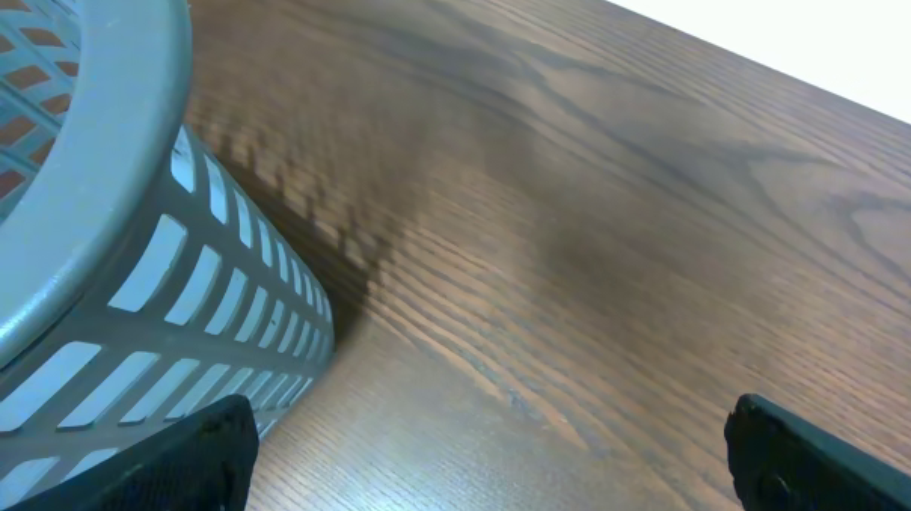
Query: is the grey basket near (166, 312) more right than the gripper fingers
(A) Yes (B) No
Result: B
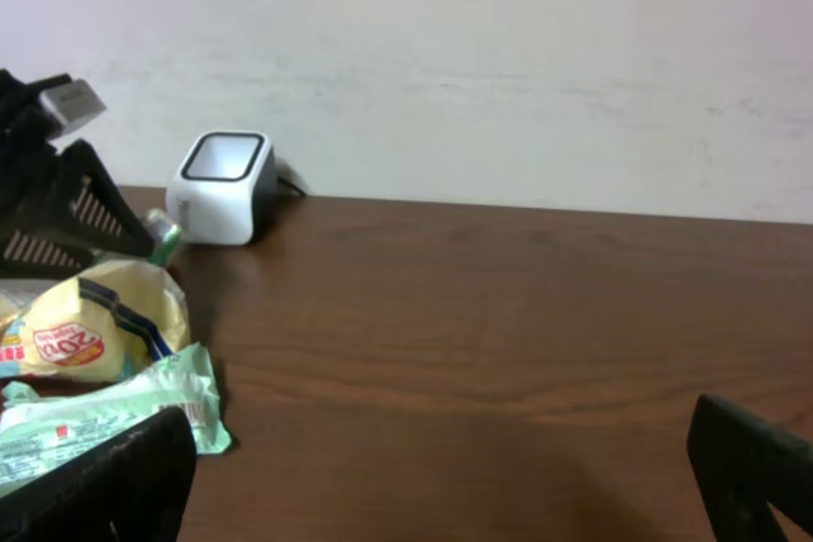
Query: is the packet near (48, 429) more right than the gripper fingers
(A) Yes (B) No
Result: B
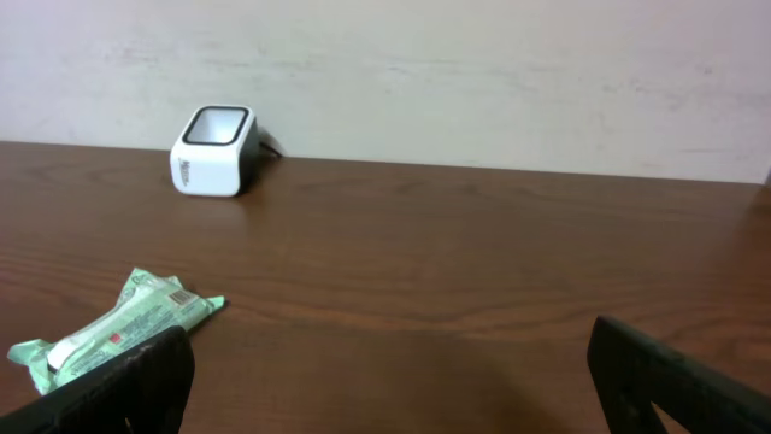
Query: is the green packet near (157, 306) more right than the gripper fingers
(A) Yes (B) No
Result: B
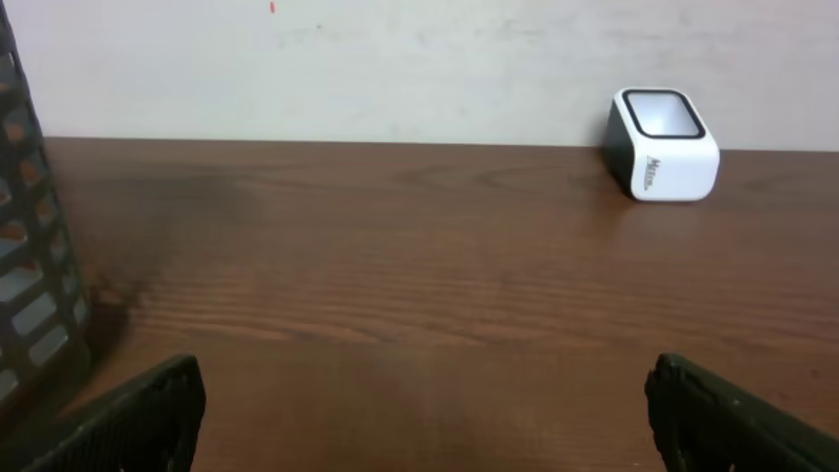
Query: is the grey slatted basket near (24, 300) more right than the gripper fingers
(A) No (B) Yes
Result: A
